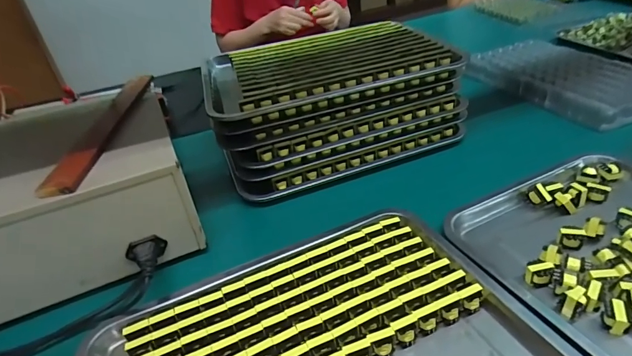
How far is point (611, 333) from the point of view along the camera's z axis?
340 mm

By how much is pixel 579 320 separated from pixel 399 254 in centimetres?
17.4

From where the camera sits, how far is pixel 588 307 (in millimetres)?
354

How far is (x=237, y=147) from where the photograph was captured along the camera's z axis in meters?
0.557

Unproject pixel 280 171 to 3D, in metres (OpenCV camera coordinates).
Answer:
(-0.054, -0.010, 0.578)

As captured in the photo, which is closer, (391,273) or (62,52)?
(391,273)

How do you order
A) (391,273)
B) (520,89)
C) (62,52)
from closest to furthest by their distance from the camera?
1. (391,273)
2. (520,89)
3. (62,52)

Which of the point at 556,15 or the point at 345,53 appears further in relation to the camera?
the point at 556,15

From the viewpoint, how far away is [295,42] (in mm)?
725

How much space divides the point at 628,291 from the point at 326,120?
399 millimetres

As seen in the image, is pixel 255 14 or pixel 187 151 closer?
pixel 187 151

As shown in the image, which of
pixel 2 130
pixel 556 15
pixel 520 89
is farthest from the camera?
pixel 556 15

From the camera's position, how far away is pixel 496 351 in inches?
13.26

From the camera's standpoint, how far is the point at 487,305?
37.1cm

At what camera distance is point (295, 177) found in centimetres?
58.3

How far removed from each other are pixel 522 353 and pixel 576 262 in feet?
0.401

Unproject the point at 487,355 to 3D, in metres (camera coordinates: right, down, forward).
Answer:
(0.149, 0.155, 0.335)

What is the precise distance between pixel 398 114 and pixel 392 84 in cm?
4.9

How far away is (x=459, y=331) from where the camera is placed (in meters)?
0.360

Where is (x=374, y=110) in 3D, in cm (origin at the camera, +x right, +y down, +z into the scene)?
(9.0, -10.3, 58.6)

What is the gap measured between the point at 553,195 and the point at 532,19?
2.825 feet

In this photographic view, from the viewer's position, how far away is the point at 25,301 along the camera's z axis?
44.8 cm

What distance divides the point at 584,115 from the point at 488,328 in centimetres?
45.9
